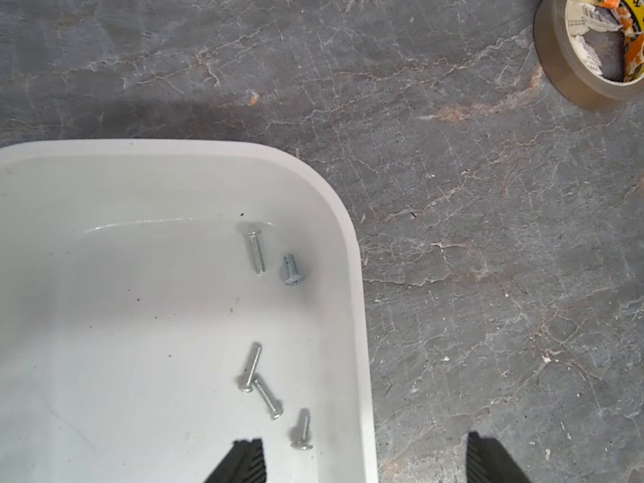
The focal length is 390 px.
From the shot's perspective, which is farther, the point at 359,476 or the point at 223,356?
the point at 223,356

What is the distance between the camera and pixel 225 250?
0.22 m

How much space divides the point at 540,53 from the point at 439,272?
0.562 feet

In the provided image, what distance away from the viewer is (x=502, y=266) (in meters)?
0.24

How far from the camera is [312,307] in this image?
0.22 meters

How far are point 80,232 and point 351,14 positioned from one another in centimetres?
19.8

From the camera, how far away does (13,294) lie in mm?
189

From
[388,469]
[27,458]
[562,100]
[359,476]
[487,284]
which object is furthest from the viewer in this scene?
[562,100]

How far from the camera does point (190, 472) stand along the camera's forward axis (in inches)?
7.82

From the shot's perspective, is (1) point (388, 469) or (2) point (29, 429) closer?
(2) point (29, 429)

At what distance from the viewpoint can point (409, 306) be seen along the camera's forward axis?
0.751ft

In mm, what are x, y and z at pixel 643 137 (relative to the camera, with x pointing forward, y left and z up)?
(273, -247, 75)

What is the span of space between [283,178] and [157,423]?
0.432 feet

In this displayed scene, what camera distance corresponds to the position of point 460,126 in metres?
0.25

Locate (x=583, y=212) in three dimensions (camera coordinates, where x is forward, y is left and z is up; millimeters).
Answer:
(256, -186, 19)

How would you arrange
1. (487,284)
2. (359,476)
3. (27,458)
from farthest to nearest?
(487,284) → (27,458) → (359,476)

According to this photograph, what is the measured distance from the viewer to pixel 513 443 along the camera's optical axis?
0.23m

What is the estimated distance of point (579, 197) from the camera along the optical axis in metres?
0.26

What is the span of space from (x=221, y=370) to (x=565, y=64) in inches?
11.30

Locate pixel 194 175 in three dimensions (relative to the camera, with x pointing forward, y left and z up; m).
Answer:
(0.176, 0.055, 0.027)

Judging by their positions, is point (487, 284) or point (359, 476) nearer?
point (359, 476)

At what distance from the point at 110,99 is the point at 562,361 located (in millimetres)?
308

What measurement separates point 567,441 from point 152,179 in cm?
27.8
